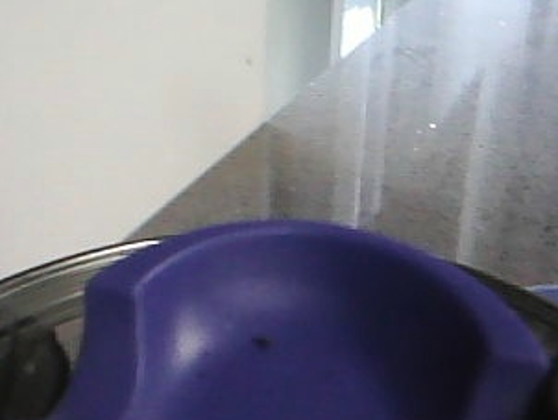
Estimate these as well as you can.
The depth of point column 433, row 152 is 73.6 centimetres.
From the lens, point column 533, row 280 is about 58.1 centimetres away.
The estimated depth of point column 368, row 150 from the camera is 73.3 centimetres.
Taking depth into account, point column 87, row 176 and point column 104, row 185 are 2.0 centimetres apart.
Straight-line distance, point column 533, row 280 to point column 433, row 152: 18.3 centimetres.
Checking point column 486, row 145 against point column 87, row 176, the farther from the camera turns out to be point column 486, row 145.
The photo places point column 507, row 49 at a depth of 96.5 centimetres.
